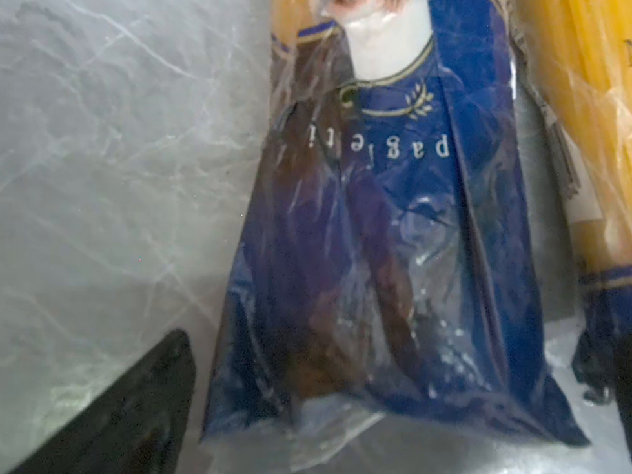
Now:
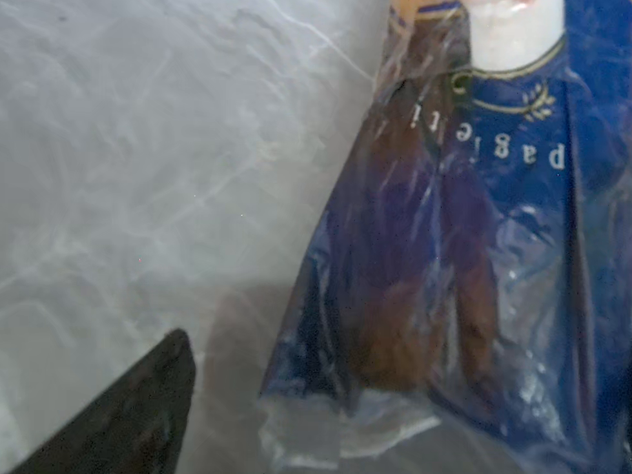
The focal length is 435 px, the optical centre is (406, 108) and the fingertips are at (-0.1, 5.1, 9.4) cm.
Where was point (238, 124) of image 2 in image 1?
[23, 121]
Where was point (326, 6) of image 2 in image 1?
out of view
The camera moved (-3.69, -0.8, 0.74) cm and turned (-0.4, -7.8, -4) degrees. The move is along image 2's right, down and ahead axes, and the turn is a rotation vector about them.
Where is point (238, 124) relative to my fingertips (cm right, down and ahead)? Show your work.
Same point in image 1: (23, 121)
Lens distortion: small
Without the rotation = (23, 121) rotated by (0.4, 7.8, 4) degrees = (117, 95)
Parallax in x = 117 - 238 = -121 px
Pixels from centre = 117 - 406 = -289 px
Depth = (focal length * move right - pixels from centre * move ahead) / parallax = (435 * (-3.69) - (-289) * 0.74) / (-121) = (-1605.15 - (-213.86)) / (-121) = -1391.29 / (-121) = 11.5 cm
Right of the camera = (x - centre x) * depth / focal length = (238 - 406) * 11.5 / 435 = -4.4 cm
Down from the camera = (y - centre y) * depth / focal length = (124 - 108) * 11.5 / 435 = 0.4 cm
Offset = (right, down, depth) - fingertips = (-4.4, 0.4, 11.5) - (-0.1, 5.1, 9.4) = (-4.3, -4.7, 2.1) cm
Between the fingers? no
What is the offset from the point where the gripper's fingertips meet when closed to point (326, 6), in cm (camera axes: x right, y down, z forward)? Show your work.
Same point in image 1: out of view, so can't triangulate
Depth by eye: about 12.3 cm
Right of the camera: about -2.3 cm
Down from the camera: about -2.7 cm
Offset = (right, down, depth) - fingertips = (-2.3, -2.7, 12.3) - (-0.1, 5.1, 9.4) = (-2.2, -7.8, 2.9) cm
Between the fingers? no
